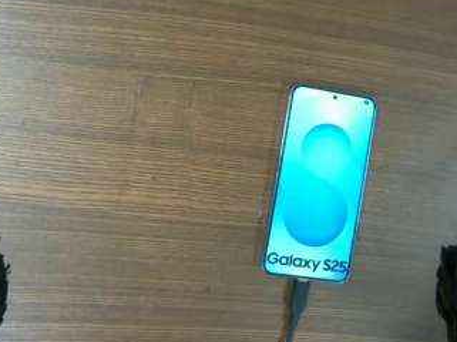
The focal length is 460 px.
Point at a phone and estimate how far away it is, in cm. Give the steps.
Pixel: (322, 168)
Opposite edges: (304, 276), (335, 91)
Apparent span = sqrt((335 - 304)^2 + (276 - 91)^2) = 188 px
Physical span ≈ 14.4 cm
Depth = focal length * physical span / apparent span = 460 * 14.4 / 188 = 35.2 cm
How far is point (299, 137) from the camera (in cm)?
35.3
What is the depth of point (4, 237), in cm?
32.4
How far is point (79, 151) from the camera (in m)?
0.333
